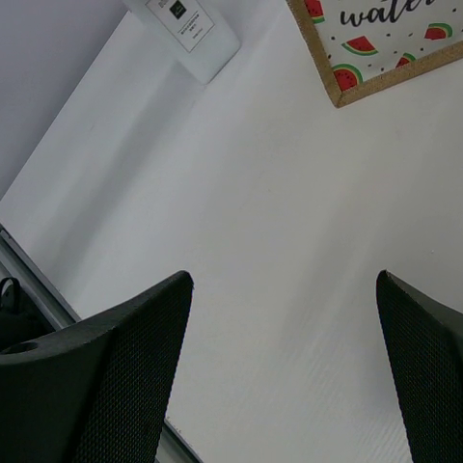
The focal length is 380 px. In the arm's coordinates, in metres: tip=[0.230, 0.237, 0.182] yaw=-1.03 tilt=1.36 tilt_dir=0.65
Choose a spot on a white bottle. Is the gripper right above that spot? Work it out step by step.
White bottle: at (201, 39)
Going straight down, the gripper lands at: (390, 342)
Gap right in the picture ≈ -0.161 m
Gap up in the picture ≈ 0.352 m
Picture right, in the arm's axes = (cos(yaw), sin(yaw)) = (cos(-1.03), sin(-1.03)) = (0.515, -0.857)
Picture up, in the arm's axes = (-sin(yaw), cos(yaw)) = (0.857, 0.515)
Move = gap right * picture right + gap up * picture up = -0.161 * (0.515, -0.857) + 0.352 * (0.857, 0.515) = (0.219, 0.319) m
Goal = tip + move = (0.230, 0.237) + (0.219, 0.319) = (0.449, 0.556) m
Length of the move = sqrt(0.219^2 + 0.319^2) = 0.387 m
Lined up (within 0.02 m)? 0.387 >= 0.02, so no
